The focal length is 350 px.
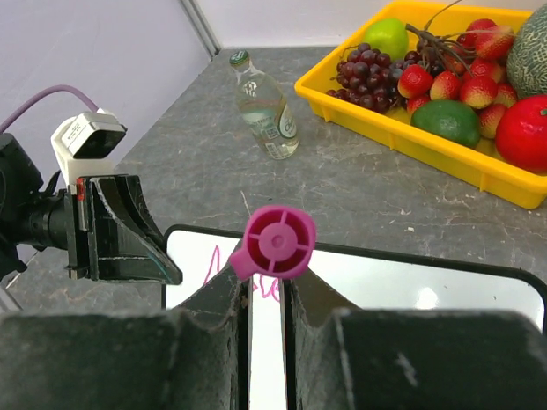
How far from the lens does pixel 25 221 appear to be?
0.33 meters

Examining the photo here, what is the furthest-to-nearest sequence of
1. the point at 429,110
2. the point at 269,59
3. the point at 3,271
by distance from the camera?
the point at 269,59 → the point at 429,110 → the point at 3,271

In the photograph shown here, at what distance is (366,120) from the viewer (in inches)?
17.42

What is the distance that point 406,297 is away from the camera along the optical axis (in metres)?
0.22

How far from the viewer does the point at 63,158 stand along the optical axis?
30.6 centimetres

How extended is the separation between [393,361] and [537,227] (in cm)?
40.0

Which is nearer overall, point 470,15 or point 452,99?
point 452,99

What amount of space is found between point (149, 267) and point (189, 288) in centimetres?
4.4

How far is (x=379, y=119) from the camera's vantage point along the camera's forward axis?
42.5 centimetres

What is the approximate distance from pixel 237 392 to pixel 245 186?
47.1 cm

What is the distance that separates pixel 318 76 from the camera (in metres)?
0.55

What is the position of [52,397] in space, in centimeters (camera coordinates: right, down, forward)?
(-1.9, 1.7, 2.9)

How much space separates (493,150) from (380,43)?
0.784 ft

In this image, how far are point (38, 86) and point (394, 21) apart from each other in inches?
25.19

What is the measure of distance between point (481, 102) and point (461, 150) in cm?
7.8

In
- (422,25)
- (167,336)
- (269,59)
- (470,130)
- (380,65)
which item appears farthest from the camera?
(269,59)

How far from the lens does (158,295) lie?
47.2cm

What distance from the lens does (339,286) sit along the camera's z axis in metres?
0.25

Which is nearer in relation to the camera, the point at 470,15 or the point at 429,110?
the point at 429,110

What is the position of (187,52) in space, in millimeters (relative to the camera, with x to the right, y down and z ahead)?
(-219, -388, 870)

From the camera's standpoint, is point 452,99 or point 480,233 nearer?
point 480,233

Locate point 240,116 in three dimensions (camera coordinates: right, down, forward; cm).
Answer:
(-6.4, -16.8, 65.5)

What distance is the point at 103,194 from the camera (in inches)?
12.05
